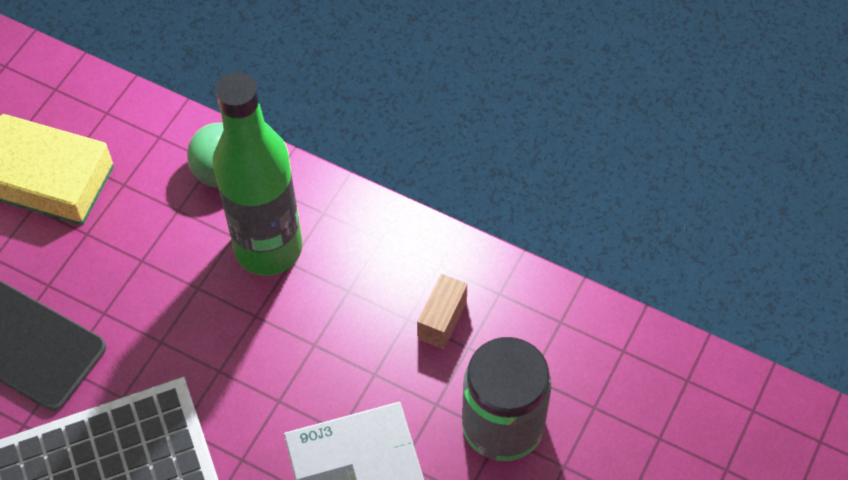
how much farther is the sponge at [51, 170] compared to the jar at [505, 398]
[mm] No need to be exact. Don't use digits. One hundred seventy-nine millimetres.
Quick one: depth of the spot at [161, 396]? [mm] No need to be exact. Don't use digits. One thousand one hundred sixty-two millimetres.
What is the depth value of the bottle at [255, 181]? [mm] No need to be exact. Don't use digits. One thousand one hundred twelve millimetres.
